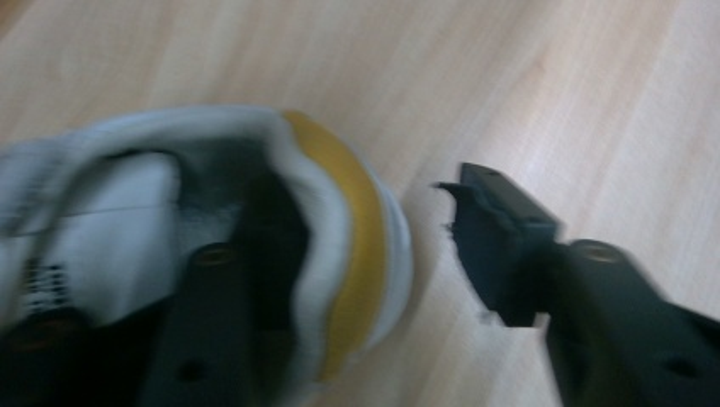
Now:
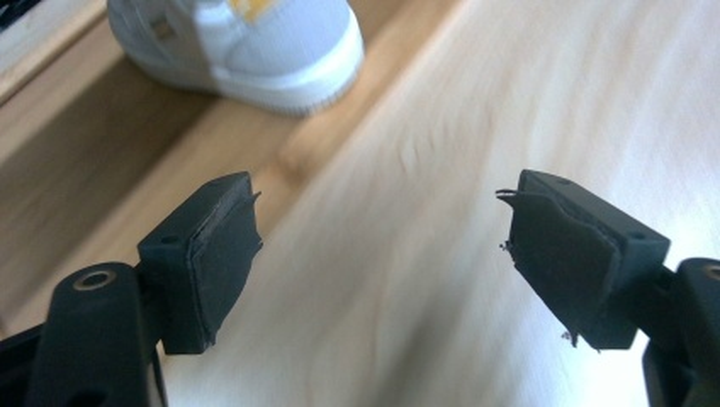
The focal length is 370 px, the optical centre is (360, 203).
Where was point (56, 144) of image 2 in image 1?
out of view
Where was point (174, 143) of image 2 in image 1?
out of view
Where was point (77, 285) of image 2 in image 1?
on the gripper
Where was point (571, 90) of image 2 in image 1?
out of view
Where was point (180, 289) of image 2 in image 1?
on the gripper
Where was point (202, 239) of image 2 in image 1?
on the gripper
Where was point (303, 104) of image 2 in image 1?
out of view
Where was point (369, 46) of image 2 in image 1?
out of view
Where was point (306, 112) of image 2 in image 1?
out of view
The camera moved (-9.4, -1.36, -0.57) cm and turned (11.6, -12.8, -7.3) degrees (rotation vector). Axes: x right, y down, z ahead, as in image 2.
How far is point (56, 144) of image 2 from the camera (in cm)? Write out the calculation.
Same point in image 1: out of view, so can't triangulate
Estimated depth: about 20.9 cm
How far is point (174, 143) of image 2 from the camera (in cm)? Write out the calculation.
Same point in image 1: out of view, so can't triangulate
Estimated depth: about 19.7 cm
